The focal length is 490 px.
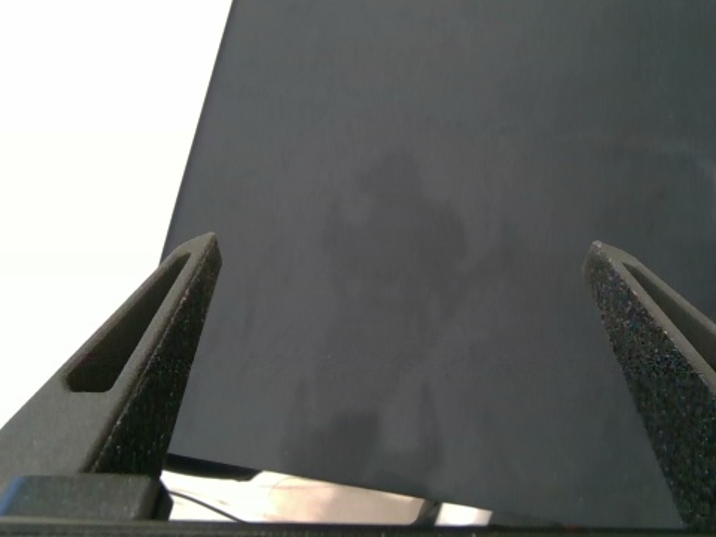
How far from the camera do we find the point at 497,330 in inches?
16.82

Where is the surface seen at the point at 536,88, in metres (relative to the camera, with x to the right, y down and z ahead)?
(0.178, -0.179, 0.479)

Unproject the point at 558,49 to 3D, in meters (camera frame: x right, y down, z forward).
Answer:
(0.205, -0.223, 0.488)

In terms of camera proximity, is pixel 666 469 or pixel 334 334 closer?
pixel 666 469

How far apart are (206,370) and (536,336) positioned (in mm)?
292

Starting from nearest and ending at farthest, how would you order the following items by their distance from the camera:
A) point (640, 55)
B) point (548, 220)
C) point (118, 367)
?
1. point (118, 367)
2. point (548, 220)
3. point (640, 55)

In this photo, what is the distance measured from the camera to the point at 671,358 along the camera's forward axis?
8.7 centimetres

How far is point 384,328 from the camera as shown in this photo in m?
0.43

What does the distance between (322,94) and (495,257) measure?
0.769ft

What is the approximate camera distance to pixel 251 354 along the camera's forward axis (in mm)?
430

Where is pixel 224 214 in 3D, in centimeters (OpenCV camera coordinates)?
(-12.6, -5.2, 46.0)

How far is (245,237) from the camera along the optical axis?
45.4 centimetres

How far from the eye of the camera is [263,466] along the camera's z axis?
40.8 centimetres

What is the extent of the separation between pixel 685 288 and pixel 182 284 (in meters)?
0.47

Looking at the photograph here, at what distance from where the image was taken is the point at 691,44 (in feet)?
1.59

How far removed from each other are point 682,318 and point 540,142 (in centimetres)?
41.0

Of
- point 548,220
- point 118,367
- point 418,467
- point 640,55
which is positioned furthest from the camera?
point 640,55

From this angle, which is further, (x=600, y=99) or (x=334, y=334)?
(x=600, y=99)

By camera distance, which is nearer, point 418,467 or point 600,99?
point 418,467

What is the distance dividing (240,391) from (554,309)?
0.29 m

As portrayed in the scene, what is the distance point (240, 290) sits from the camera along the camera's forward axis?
443 millimetres

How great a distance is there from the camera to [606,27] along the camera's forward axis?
493 millimetres

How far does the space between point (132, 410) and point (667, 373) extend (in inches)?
3.69
